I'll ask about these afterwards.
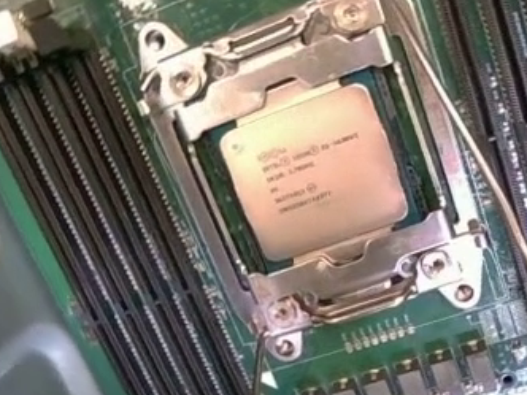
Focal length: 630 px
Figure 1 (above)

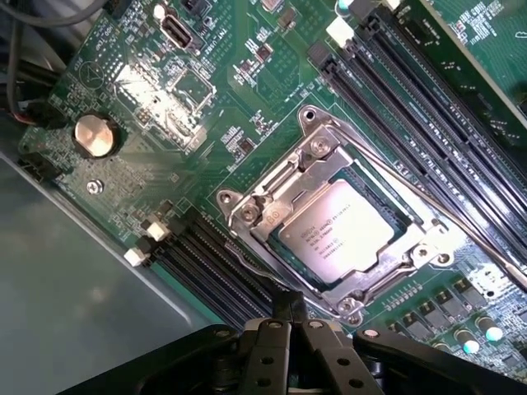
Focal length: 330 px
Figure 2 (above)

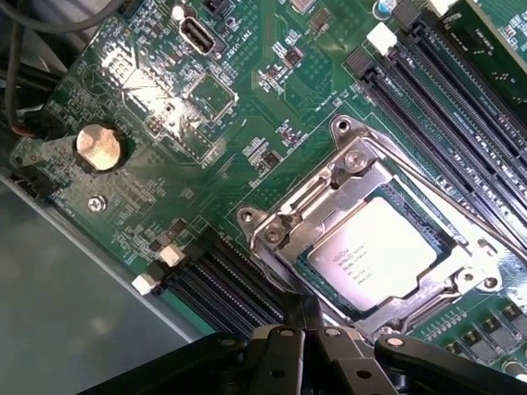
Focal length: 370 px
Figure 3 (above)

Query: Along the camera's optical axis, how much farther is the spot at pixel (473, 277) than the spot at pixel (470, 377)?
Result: by 2.8 inches
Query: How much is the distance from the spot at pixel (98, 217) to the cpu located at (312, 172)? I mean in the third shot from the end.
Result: About 2.6 inches.
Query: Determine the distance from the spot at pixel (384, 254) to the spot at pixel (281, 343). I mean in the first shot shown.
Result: Approximately 1.8 inches.
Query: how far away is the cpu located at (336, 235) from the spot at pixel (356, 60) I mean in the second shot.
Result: Looks like 3.0 inches.
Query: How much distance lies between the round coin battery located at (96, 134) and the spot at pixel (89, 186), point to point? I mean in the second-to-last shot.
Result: Around 1.2 inches, point to point.
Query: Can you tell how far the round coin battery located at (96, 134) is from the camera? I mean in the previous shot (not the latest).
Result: Around 6.1 inches.
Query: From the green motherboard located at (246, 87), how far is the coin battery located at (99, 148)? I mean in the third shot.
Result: 2.7 inches
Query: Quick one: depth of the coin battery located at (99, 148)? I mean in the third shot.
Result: Its depth is about 6.2 inches.
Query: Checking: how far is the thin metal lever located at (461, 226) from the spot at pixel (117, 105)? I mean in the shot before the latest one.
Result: It comes to 6.8 inches.
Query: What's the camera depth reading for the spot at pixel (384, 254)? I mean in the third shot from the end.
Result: Roughly 6.7 inches.
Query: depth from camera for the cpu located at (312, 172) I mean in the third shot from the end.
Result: 6.7 inches or so.
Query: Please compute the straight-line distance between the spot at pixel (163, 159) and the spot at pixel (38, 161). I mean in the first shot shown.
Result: Best guess: 1.4 inches.
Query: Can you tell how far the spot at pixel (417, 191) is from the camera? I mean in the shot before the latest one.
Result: I'd estimate 5.8 inches.
